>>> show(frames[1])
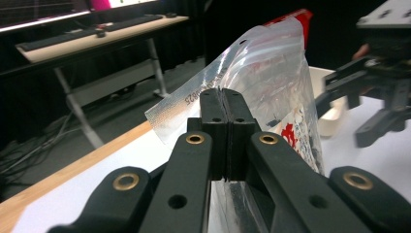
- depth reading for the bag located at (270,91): 0.159 metres
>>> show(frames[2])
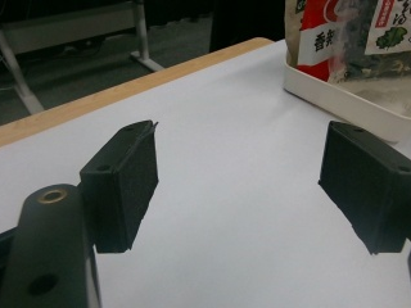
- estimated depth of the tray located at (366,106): 0.385 metres
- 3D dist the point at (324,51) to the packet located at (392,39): 0.093 metres
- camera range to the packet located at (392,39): 0.369 metres
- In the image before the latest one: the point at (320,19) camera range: 1.013 metres
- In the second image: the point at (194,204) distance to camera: 0.308 metres
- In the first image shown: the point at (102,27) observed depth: 1.428 metres
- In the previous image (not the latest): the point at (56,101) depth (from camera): 1.835 metres
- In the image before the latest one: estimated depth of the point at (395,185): 0.335 metres
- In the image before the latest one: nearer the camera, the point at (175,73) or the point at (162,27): the point at (162,27)
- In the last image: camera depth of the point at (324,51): 0.429 metres
